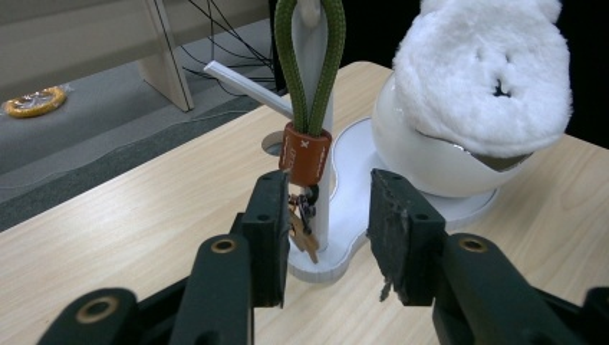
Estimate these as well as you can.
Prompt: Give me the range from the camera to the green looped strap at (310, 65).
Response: 13.5cm

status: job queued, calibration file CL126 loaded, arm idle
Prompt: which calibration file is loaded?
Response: CL126

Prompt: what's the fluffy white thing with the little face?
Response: A plush animal head

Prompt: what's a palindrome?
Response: It's a word or phrase that reads the same forwards and backwards, like "level".

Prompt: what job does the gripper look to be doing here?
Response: Grasping or hanging a keychain

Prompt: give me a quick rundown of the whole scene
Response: A black two-finger gripper is reaching over a light wood desk toward a white stand with keys on a green cord. A fluffy white figure sits in a glossy white bowl-like holder beside it. Behind the desk there's grey carpet with some loose cables and a round yellow item.

